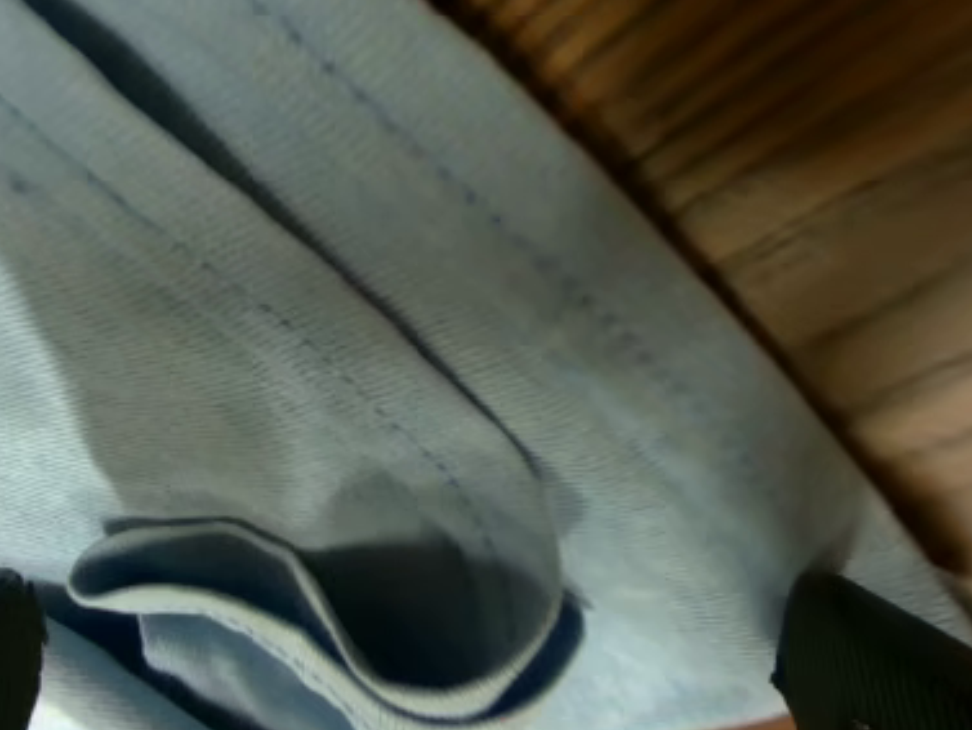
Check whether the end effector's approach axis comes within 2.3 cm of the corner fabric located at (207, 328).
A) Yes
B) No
B
